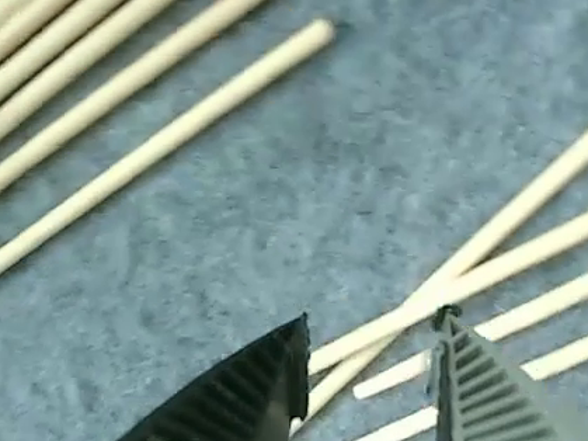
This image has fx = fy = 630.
Prompt: Checking: how far is the point at 169,10 from my camera right now?
Response: I'd say 16.0 cm.

Prompt: Estimate depth: the point at 417,25.
Response: About 14.9 cm.

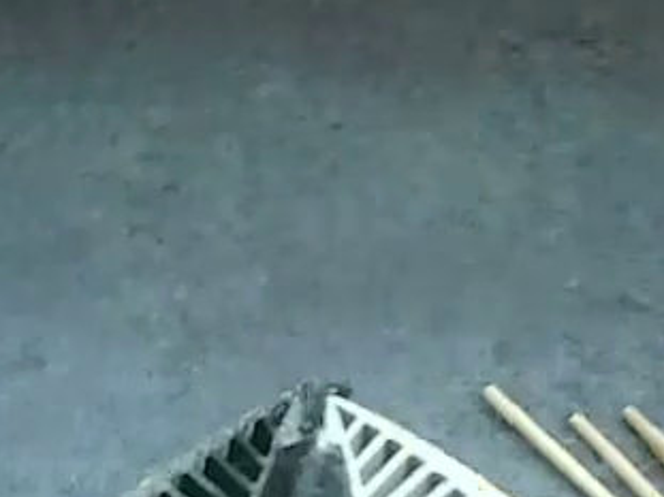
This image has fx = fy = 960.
Prompt: Checking: how far is the point at 428,491 from my camera right now?
Response: I'd say 10.6 cm.

Prompt: Estimate depth: the point at 282,190.
Response: About 37.1 cm.

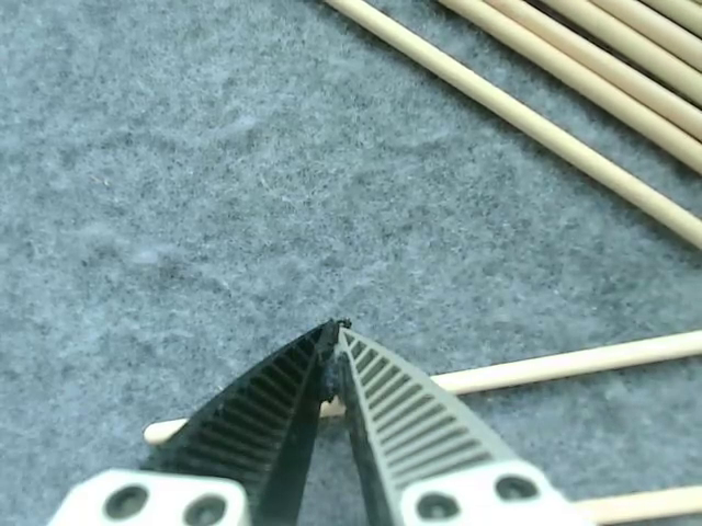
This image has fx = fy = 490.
Prompt: Checking: how far is the point at 609,136 from my camera right now?
Response: I'd say 13.1 cm.

Prompt: Estimate depth: the point at 540,387.
Response: About 12.6 cm.

